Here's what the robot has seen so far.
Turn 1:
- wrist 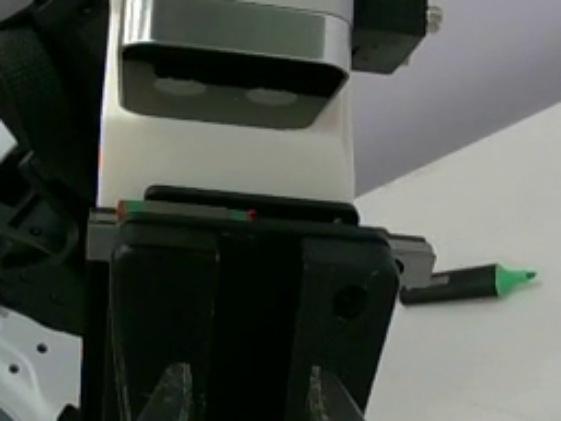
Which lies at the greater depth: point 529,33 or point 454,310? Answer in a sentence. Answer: I think point 529,33.
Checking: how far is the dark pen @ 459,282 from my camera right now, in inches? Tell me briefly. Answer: Looks like 24.4 inches.
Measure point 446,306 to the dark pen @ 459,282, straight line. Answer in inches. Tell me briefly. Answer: approx 0.8 inches
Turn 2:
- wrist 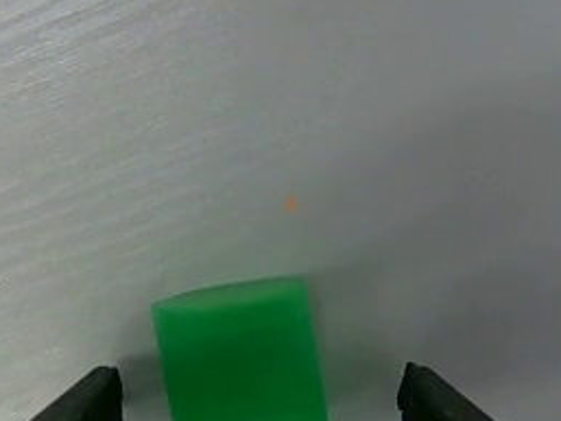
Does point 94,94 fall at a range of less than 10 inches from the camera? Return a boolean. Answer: True
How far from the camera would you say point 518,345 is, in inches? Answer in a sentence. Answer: The depth is 5.9 inches.
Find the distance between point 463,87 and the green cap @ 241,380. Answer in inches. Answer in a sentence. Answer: I get 2.4 inches.
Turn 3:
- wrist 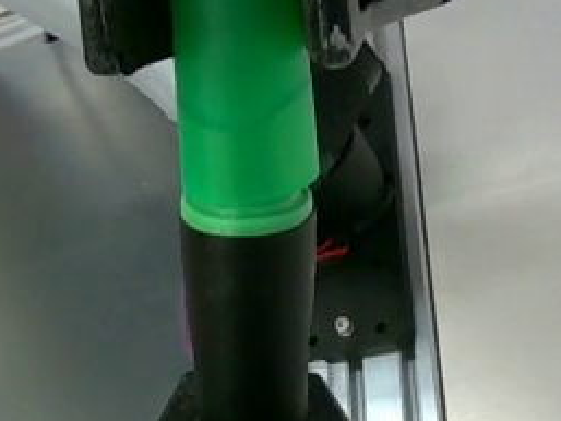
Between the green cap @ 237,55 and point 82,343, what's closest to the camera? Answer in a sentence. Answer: The green cap @ 237,55 is in front.
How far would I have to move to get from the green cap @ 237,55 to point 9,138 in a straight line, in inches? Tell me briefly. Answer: approx 25.3 inches
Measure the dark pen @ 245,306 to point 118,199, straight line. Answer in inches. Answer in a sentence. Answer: The distance is about 20.4 inches.
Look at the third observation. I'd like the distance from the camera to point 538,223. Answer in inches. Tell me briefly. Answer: Maybe 18.0 inches.
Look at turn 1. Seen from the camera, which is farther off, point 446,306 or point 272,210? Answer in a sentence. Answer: Point 446,306 is the farther one.
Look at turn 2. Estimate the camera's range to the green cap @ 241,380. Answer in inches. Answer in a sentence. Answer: I'd say 5.5 inches.
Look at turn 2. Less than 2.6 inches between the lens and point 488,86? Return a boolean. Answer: False
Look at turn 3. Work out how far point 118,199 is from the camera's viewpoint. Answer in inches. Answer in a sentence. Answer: The depth is 23.7 inches.
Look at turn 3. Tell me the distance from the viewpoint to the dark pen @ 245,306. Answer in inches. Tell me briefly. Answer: Close to 3.8 inches.
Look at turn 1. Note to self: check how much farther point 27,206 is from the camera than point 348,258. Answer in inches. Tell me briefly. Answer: Approximately 5.3 inches.
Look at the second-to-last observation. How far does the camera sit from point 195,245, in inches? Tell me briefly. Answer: 5.8 inches from the camera.
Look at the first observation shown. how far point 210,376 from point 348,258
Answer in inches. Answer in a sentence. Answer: My estimate is 1.6 inches.
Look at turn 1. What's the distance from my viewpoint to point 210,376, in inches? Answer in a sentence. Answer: It's roughly 7.2 inches from the lens.
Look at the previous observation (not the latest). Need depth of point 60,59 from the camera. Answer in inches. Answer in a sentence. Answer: The depth is 5.6 inches.
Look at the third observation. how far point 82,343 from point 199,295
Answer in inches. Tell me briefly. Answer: Straight line: 18.7 inches.
